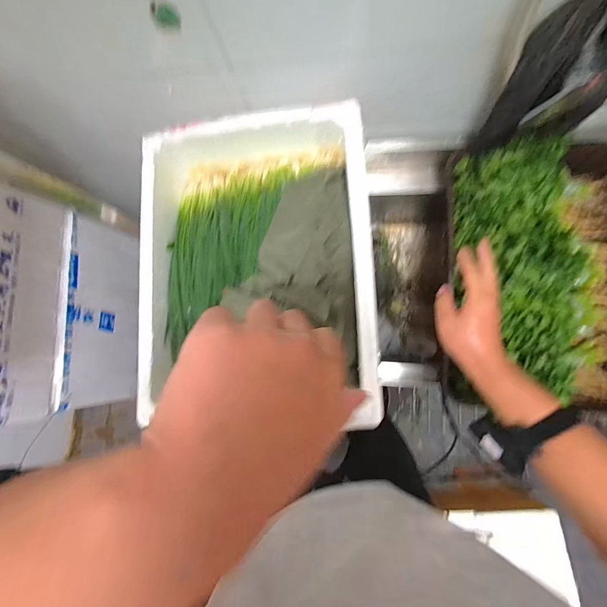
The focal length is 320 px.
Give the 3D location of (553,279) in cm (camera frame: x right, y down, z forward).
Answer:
(45.7, -4.3, 58.0)

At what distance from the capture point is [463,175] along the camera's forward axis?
29.90 inches

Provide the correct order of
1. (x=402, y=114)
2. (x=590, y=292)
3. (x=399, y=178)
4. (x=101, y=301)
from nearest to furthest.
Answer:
(x=590, y=292)
(x=402, y=114)
(x=399, y=178)
(x=101, y=301)

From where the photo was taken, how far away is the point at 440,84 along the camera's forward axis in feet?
2.296

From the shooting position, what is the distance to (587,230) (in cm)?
69.3

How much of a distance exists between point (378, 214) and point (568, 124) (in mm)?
556

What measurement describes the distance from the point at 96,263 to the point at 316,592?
0.992 m

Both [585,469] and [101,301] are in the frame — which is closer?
[585,469]

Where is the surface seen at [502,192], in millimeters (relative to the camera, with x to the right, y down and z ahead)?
(422, -236, 674)

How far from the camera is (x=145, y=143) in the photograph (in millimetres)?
664

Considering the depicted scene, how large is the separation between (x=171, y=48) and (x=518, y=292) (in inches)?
30.98

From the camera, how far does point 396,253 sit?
1.079 metres

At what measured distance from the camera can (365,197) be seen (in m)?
0.580

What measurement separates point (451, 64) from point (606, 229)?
48.3 centimetres

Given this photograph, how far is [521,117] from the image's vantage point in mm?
547

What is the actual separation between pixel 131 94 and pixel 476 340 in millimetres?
746

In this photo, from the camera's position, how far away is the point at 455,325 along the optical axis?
41.7cm

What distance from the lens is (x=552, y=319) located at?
1.944 ft

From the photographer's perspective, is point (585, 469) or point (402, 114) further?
point (402, 114)

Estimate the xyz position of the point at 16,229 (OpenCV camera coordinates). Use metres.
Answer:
(-0.680, -0.175, 0.754)

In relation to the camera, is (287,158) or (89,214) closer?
(89,214)

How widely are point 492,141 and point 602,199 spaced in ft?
0.987

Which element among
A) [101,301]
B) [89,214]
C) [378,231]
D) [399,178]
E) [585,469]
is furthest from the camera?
[378,231]
